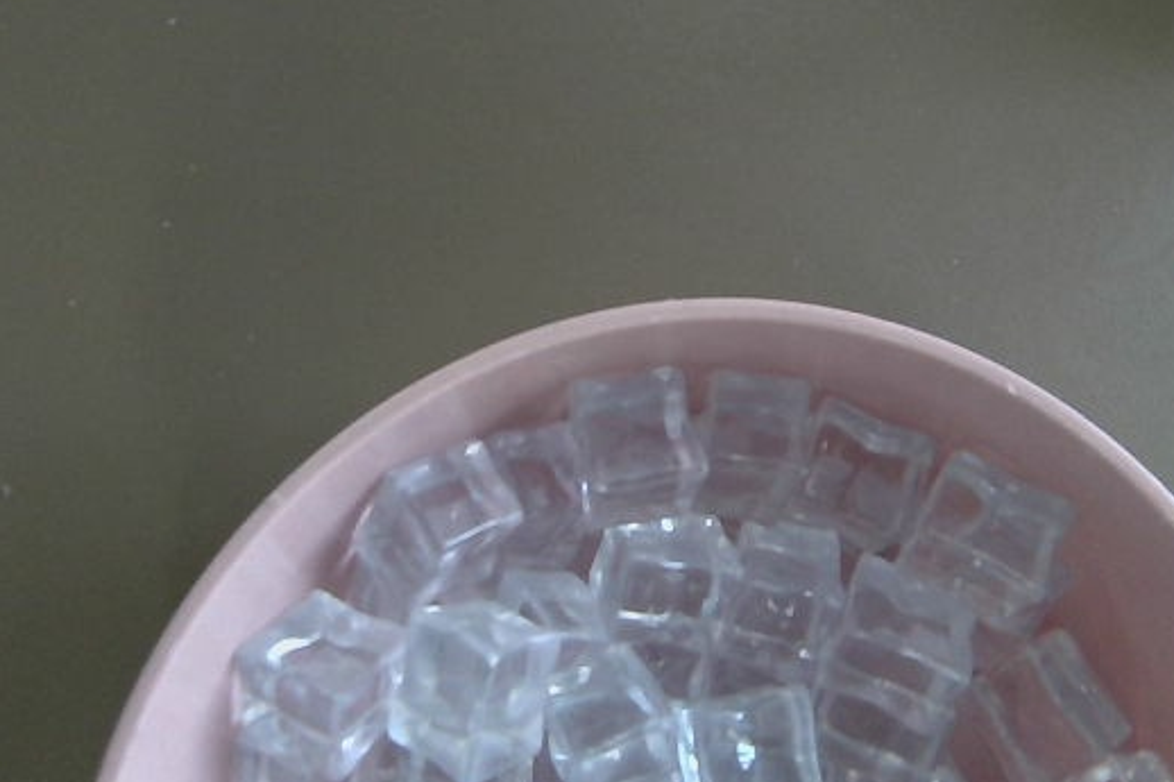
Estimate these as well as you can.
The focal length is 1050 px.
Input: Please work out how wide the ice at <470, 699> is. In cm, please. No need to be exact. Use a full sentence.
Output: A gripper closing on the ice at <470, 699> needs an opening of about 3 cm.
